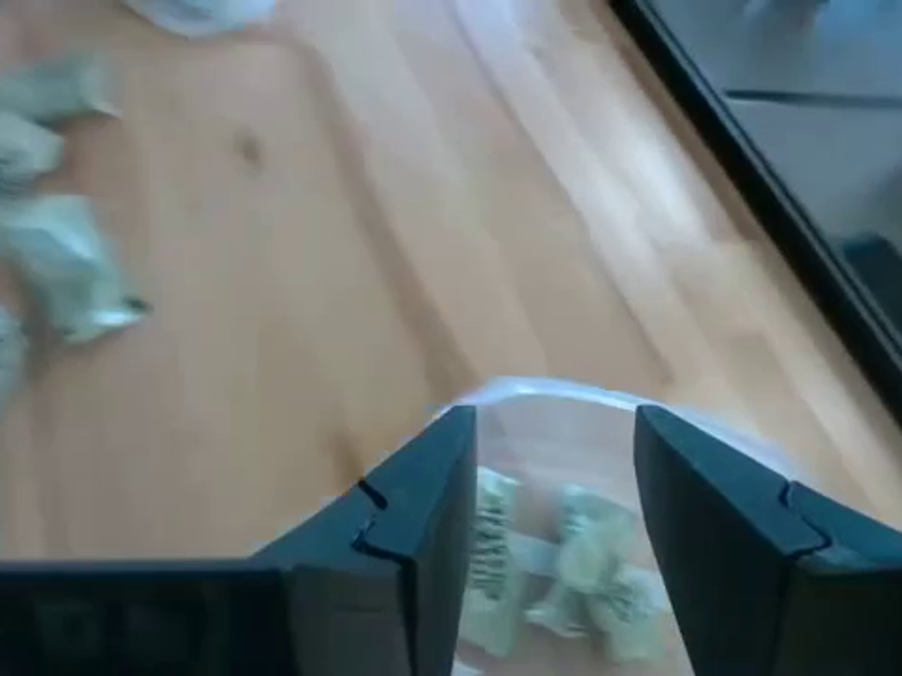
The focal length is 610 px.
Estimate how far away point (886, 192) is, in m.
2.283
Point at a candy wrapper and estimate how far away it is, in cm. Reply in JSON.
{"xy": [61, 254], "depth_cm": 19.8}
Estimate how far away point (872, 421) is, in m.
0.313
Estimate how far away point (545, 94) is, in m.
0.358
